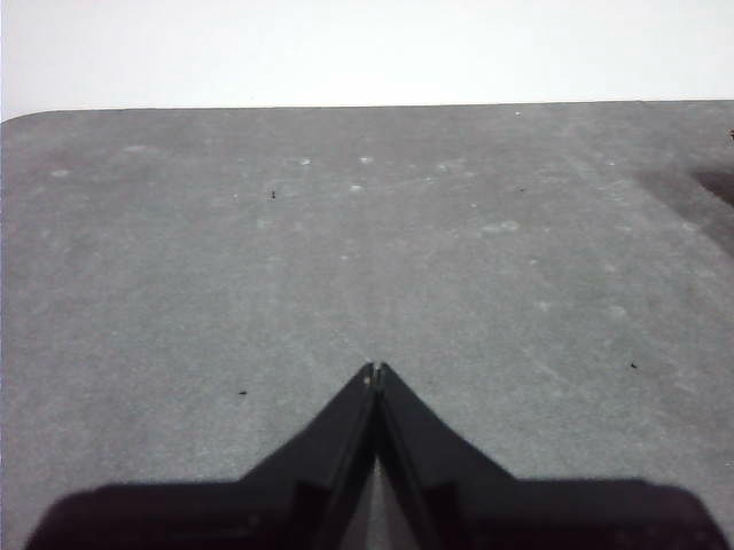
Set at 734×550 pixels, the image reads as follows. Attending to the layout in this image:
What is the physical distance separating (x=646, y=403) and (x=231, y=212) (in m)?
0.339

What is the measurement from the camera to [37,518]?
216mm

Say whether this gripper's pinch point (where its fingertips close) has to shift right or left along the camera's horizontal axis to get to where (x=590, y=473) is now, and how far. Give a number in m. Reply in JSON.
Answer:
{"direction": "right", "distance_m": 0.097}

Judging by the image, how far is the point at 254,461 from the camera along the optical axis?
24.1 cm

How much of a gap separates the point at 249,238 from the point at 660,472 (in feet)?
1.013

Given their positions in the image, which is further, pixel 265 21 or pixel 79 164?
pixel 265 21

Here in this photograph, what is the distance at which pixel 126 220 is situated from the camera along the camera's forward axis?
0.431m

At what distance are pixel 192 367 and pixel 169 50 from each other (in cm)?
50.9

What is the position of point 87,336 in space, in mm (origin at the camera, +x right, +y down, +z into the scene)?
(-170, 36, 310)

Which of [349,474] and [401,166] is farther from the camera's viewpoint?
[401,166]

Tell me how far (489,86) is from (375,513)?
623 millimetres

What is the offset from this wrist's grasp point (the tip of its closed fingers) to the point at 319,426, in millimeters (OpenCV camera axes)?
(-10, 1, -37)

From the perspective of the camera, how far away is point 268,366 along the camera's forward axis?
11.49 inches

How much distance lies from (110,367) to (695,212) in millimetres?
469

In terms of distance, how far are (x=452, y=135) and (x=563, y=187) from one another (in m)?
0.165

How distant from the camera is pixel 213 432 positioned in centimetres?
25.4

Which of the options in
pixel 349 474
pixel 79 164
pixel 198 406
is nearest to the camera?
pixel 349 474

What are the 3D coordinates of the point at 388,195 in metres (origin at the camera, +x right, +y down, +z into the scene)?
(0.012, -0.074, 0.479)

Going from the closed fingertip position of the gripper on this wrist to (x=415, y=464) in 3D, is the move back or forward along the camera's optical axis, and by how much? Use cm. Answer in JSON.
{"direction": "back", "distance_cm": 5.0}

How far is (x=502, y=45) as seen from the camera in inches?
26.73

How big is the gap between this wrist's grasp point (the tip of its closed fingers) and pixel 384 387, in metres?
0.019

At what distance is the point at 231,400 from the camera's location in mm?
271

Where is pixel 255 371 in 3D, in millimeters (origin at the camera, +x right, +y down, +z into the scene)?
(-66, 53, 287)

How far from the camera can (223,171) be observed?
52.0 centimetres

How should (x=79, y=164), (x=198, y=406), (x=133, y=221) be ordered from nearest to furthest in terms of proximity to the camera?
(x=198, y=406) → (x=133, y=221) → (x=79, y=164)

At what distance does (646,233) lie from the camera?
1.388 ft

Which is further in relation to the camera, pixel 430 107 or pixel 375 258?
pixel 430 107
